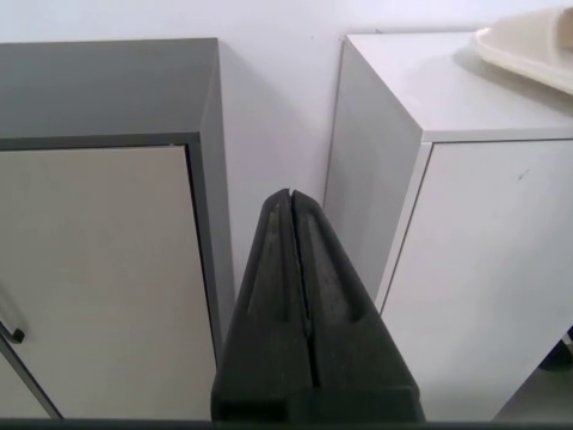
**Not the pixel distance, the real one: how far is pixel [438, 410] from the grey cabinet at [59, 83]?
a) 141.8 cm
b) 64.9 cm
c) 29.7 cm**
b

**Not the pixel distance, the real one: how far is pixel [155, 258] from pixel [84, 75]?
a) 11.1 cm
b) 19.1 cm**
b

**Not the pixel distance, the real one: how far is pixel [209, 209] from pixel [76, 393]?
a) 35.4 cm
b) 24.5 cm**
a

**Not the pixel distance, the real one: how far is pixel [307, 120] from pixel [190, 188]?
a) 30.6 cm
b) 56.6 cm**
a

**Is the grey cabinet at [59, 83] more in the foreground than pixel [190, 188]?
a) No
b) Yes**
a

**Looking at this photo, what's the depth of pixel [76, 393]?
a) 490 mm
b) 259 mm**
a

